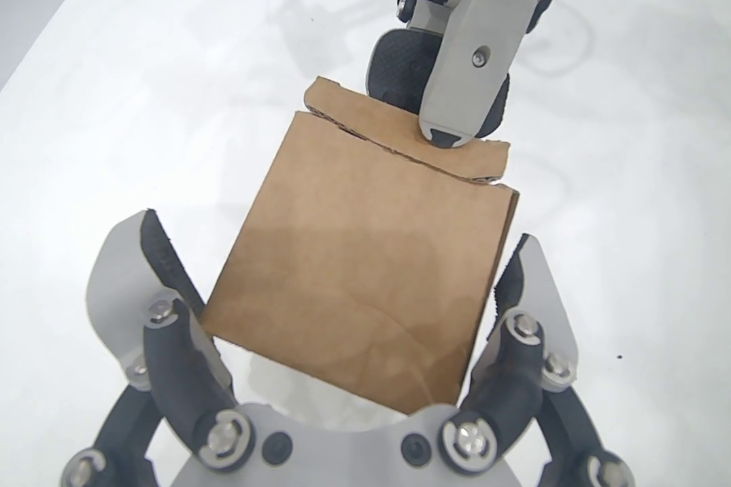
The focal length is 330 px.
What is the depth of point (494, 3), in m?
0.084
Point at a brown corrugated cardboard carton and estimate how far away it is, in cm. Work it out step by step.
Pixel: (358, 273)
Endpoints: (321, 379), (418, 127)
Apparent size = √((418 − 321)² + (379 − 127)²) = 270 px
Physical size ≈ 8.7 cm
Depth = focal length × physical size ÷ apparent size = 330 × 8.7 ÷ 270 = 10.6 cm
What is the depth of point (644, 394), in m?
0.166
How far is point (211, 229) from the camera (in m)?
0.181
